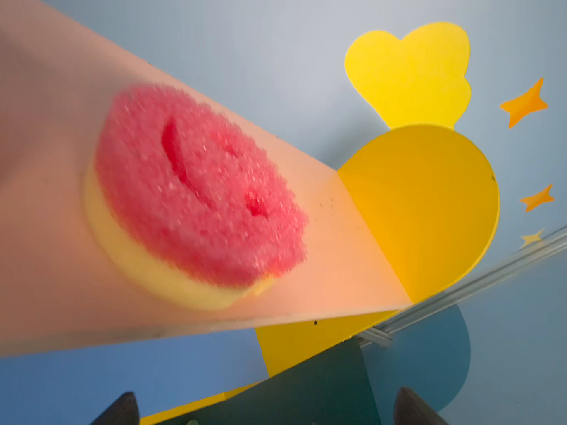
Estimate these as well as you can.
The round pink smiley sponge at (196,218) lies to the gripper's left.
Pointing the TCP at the round pink smiley sponge at (196,218) means moving it in the image up.
From the lens, the round pink smiley sponge at (196,218) is about 10.2 cm away.
